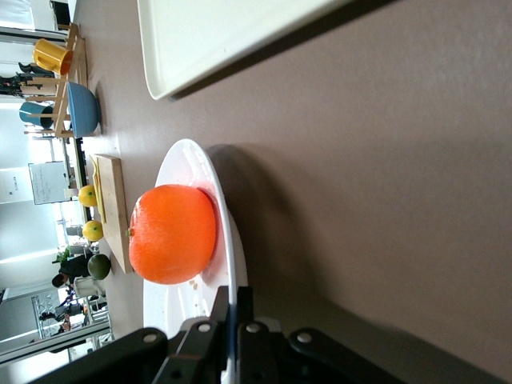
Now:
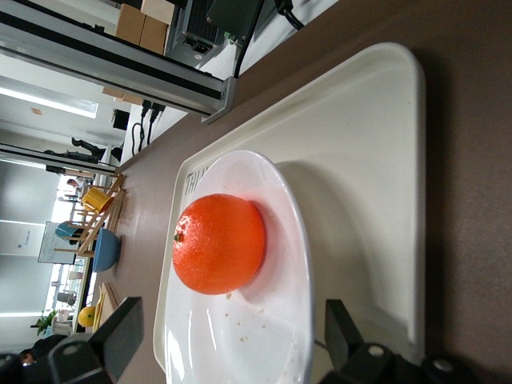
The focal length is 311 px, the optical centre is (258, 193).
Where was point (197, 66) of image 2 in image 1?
out of view
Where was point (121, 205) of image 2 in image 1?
[85, 59]
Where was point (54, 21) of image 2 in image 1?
out of view
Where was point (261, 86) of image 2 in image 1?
out of view
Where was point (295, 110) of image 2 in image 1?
out of view
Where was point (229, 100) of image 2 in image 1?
out of view
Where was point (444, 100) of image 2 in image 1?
out of view
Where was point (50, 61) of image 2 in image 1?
out of view
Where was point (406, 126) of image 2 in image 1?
out of view
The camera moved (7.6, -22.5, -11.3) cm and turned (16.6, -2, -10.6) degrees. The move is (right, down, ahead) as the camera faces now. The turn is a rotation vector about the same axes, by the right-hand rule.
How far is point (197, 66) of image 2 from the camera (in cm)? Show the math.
Same point in image 1: out of view, so can't triangulate
Depth ≈ 51.5 cm
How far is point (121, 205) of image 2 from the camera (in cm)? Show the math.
Same point in image 1: (85, 59)
Lens distortion: small
Without the rotation = (85, 59) rotated by (-16.6, 2, 10.6) degrees = (130, 132)
Parallax in y = 132 - 205 = -73 px
Pixels from centre = 132 - 193 = -61 px
Depth = (focal length * move down - pixels from centre * move ahead) / parallax = (311 * (-22.5) - (-61) * (-11.3)) / (-73) = (-6997.5 - 689.3) / (-73) = -7686.8 / (-73) = 105.3 cm
